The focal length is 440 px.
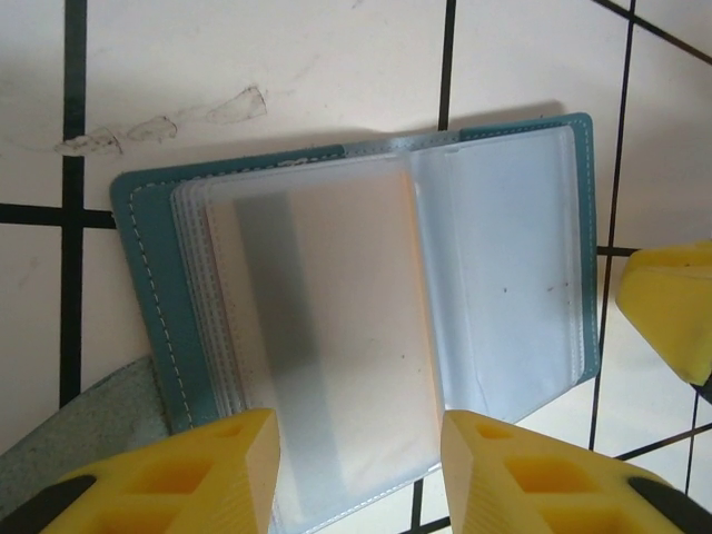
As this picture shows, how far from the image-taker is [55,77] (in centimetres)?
8.9

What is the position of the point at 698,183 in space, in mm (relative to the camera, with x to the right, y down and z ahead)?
(179, -45, 226)

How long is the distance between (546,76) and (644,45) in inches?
2.72

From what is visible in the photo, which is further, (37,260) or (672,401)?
(672,401)

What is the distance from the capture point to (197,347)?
101 millimetres

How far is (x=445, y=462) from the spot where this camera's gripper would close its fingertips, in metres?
0.02

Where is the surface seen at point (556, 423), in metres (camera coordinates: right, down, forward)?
(0.085, 0.064, 0.183)

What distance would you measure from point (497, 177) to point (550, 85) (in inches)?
2.16

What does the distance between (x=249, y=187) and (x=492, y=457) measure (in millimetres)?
74

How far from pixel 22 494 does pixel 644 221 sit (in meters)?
0.24

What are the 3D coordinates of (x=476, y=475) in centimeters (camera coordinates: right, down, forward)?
(1.9, 3.3, 6.9)

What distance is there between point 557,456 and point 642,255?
5.13 inches

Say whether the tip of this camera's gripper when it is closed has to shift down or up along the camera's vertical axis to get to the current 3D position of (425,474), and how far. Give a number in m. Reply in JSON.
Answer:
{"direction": "down", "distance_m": 0.029}

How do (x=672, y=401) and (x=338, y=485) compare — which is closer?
(x=338, y=485)

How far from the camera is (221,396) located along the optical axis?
103 millimetres

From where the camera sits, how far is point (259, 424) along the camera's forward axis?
83mm

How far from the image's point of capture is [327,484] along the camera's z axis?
0.12 m

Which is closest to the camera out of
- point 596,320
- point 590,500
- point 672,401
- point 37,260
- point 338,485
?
point 590,500

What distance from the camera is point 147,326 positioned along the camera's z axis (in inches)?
3.84

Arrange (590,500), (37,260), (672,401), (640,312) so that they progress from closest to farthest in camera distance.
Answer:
1. (590,500)
2. (37,260)
3. (640,312)
4. (672,401)

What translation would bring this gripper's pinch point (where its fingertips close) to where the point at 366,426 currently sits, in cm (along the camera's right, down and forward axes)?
(0.2, 1.0, 2.9)

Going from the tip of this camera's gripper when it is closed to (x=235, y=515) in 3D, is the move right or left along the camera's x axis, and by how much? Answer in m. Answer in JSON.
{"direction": "left", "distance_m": 0.019}

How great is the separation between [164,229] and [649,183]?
21.1 cm

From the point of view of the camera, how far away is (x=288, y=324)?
10.8 centimetres

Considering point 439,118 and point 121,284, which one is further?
point 439,118

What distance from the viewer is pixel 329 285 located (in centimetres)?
11.3

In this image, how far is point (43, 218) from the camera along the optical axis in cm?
9.0
